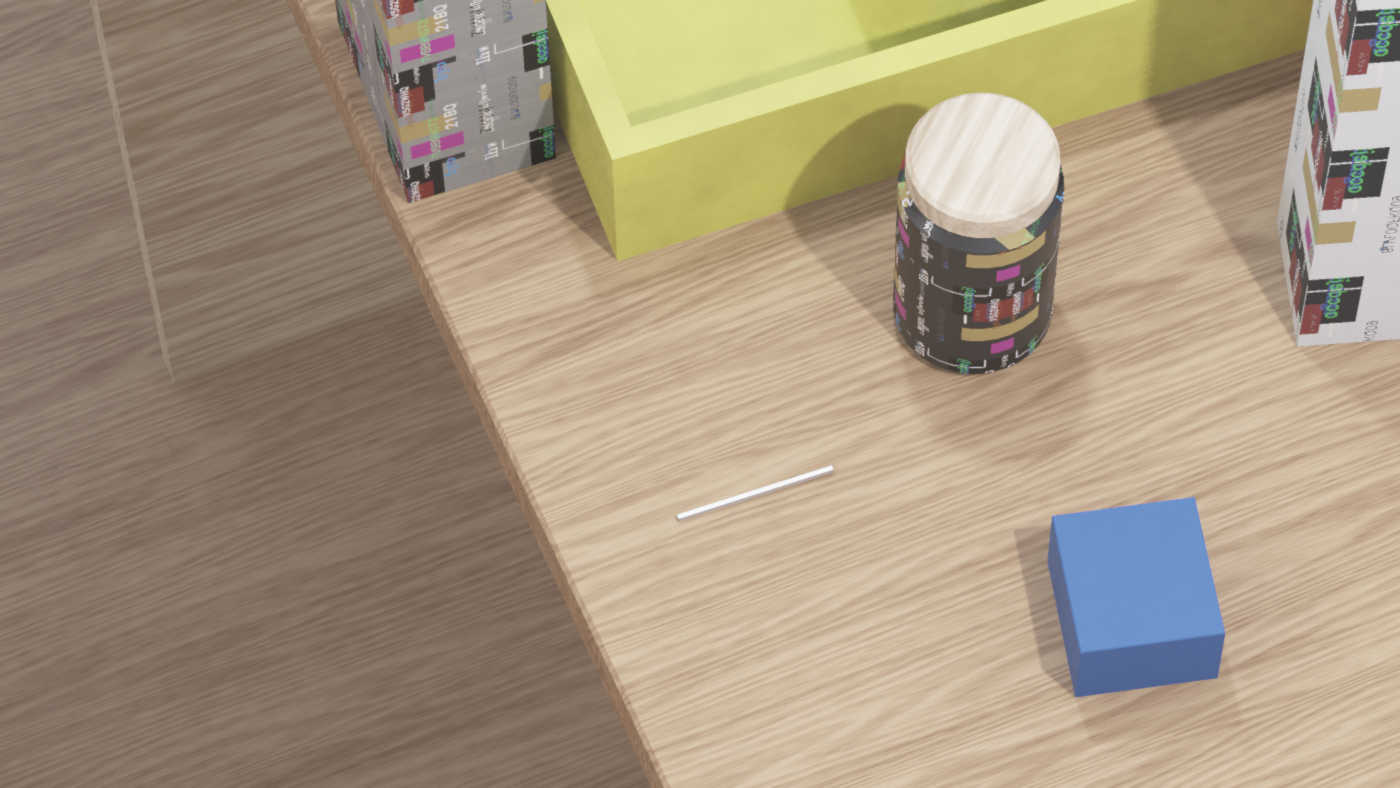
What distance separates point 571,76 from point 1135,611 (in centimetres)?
31.4

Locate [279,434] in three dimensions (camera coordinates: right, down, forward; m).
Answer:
(-0.258, 0.025, 3.055)

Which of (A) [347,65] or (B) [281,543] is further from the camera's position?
(B) [281,543]

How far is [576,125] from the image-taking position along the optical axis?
78.59 inches

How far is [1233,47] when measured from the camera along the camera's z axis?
202.8cm

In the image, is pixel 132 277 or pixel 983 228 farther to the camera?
pixel 132 277

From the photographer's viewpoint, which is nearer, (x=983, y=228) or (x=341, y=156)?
(x=983, y=228)

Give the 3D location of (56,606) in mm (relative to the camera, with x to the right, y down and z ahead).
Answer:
(-387, 128, 2997)

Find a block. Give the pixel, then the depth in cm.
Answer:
(1135,597), 187.9 cm

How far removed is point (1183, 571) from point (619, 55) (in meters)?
0.34

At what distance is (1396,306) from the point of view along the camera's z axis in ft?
6.42

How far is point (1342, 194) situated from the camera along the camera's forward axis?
1880 millimetres

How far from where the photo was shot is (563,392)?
6.465 ft

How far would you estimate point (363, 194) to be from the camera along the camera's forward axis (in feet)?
9.79

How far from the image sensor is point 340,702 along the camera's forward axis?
2.96 metres

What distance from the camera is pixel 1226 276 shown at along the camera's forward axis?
1.99m

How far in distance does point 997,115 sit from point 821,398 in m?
0.14

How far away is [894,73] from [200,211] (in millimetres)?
1042
